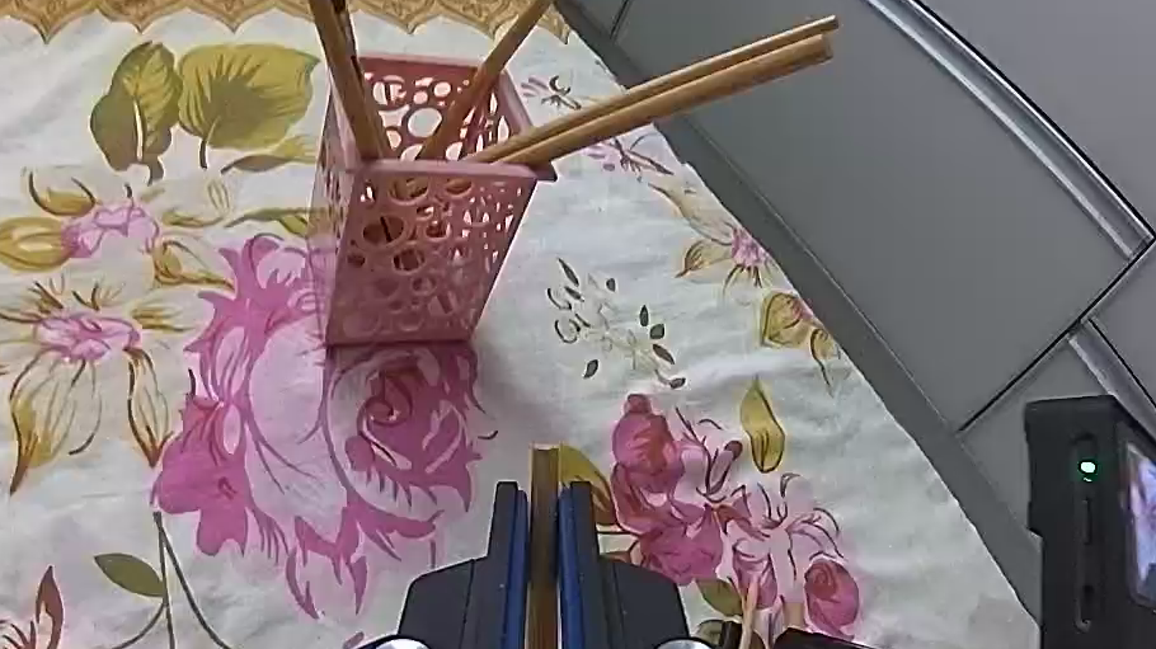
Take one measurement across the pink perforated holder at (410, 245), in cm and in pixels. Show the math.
Actual span ≈ 11.9 cm
Opposite edges: (419, 341), (443, 61)
Span in the image = √((443 - 419)² + (341 - 61)²) = 281 px
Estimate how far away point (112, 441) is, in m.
0.257
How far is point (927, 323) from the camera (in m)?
0.797
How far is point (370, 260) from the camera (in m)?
0.292
